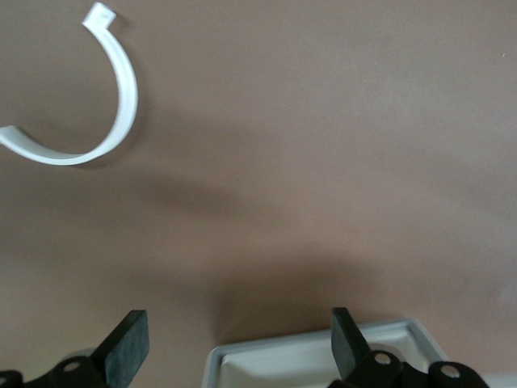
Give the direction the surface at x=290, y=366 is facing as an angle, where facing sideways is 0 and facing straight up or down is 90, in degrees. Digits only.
73

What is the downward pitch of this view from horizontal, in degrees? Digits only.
73

